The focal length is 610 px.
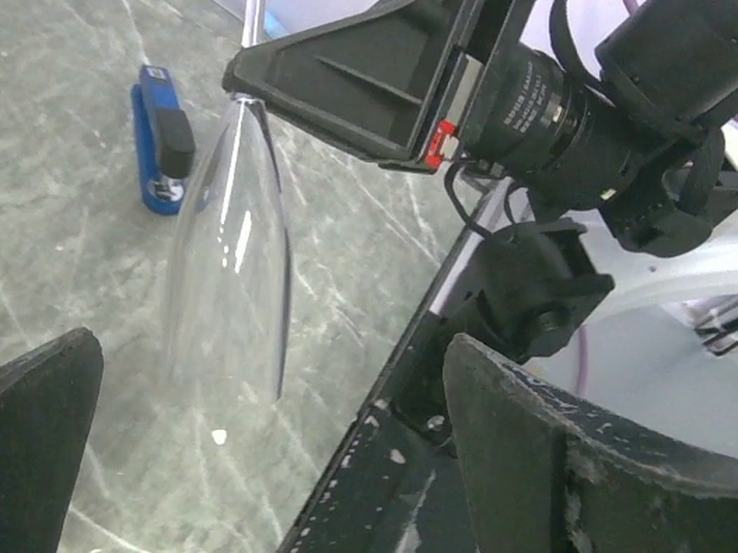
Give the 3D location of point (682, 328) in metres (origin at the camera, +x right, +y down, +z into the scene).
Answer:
(0.348, 0.058, 0.721)

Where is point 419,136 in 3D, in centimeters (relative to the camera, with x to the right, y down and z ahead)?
(2.0, -5.8, 25.7)

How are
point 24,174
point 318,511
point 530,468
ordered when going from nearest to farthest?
1. point 530,468
2. point 318,511
3. point 24,174

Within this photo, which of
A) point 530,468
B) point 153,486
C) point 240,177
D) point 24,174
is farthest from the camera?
point 24,174

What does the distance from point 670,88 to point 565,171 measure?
0.180 feet

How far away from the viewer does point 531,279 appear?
16.76 inches

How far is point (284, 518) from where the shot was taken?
0.387m

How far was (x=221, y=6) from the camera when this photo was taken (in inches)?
27.35

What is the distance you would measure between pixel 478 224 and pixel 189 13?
39.5cm

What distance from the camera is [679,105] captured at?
0.931ft

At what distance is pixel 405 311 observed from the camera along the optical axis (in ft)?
1.779

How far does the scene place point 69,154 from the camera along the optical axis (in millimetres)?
470

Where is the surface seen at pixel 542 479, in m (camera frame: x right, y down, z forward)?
(0.026, 0.030, 0.094)

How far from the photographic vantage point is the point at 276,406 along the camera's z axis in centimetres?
43.0

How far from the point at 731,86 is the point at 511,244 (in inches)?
7.30

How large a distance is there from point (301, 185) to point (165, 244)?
0.526 ft

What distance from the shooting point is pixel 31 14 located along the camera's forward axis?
543 mm

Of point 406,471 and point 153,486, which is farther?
point 406,471

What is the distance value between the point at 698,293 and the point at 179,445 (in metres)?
0.385

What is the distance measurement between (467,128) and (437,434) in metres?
0.276

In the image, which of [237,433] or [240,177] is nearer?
[240,177]

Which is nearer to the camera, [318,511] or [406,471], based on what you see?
[318,511]

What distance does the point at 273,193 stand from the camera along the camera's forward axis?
9.76 inches
